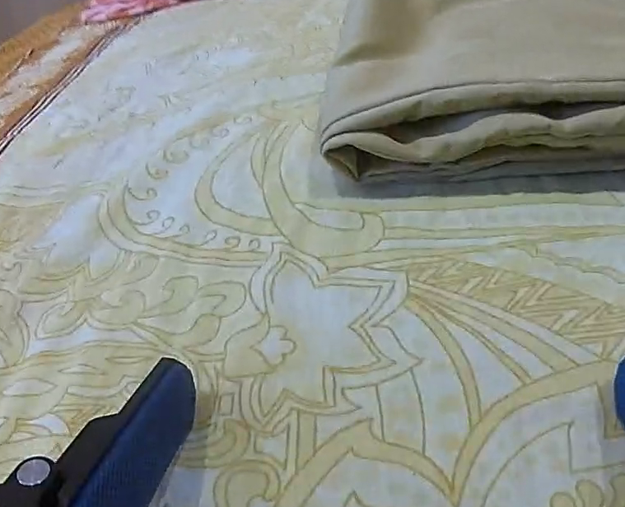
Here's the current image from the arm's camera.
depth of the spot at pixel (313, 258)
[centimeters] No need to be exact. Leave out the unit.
15
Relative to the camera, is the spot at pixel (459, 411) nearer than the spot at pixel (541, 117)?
Yes
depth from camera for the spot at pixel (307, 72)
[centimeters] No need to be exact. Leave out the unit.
25
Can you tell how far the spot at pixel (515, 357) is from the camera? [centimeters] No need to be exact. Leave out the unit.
12
